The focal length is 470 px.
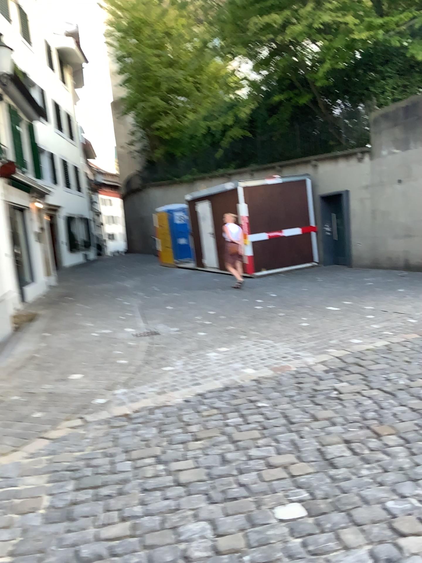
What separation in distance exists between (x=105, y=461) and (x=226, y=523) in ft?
3.47

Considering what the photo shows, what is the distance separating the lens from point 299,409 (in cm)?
347

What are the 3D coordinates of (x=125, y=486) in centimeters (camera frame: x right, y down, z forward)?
(-48, 118, 262)

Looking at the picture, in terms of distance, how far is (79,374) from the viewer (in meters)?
4.97

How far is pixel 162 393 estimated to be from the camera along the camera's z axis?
4184 mm

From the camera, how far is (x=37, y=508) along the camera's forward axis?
252cm

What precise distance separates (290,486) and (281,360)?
237 cm

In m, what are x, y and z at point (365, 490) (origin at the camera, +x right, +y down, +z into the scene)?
(0.77, 1.06, 2.31)

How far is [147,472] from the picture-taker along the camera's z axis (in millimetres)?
2742

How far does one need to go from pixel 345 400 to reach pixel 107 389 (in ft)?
7.17

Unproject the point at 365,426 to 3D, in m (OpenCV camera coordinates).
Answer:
(1.00, 0.98, 3.03)

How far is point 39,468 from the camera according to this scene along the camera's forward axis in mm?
2959

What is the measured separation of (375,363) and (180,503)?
8.52 feet

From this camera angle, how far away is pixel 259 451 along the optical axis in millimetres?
2873

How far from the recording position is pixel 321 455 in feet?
8.93

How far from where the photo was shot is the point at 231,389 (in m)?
4.10
